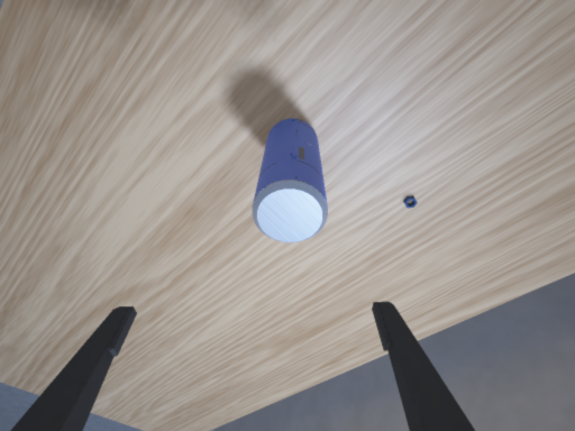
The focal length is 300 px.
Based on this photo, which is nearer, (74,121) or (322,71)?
(322,71)

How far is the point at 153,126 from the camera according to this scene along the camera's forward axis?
309 millimetres

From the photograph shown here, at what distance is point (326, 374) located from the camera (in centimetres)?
59.1

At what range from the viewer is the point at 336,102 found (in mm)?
291

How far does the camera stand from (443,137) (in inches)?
12.12

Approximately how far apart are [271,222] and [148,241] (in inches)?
10.28

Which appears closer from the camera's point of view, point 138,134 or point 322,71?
point 322,71

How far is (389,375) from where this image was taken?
0.627 m

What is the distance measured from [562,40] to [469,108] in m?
0.081

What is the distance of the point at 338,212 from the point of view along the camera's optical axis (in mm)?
366

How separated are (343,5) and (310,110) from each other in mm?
88

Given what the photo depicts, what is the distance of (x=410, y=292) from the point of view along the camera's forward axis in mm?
446

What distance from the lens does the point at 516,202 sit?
0.351 meters

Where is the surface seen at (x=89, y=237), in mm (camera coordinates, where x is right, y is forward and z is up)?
(-264, 400, -29)

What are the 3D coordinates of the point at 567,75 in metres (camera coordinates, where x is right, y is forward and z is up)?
(0.253, 0.272, 0.126)

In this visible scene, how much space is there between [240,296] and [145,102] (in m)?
0.297
